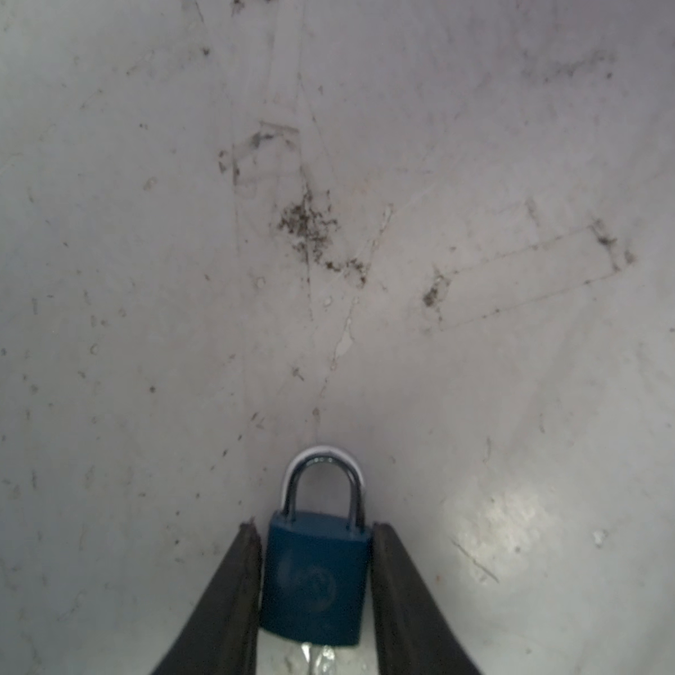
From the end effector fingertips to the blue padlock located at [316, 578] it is 0.8 cm.
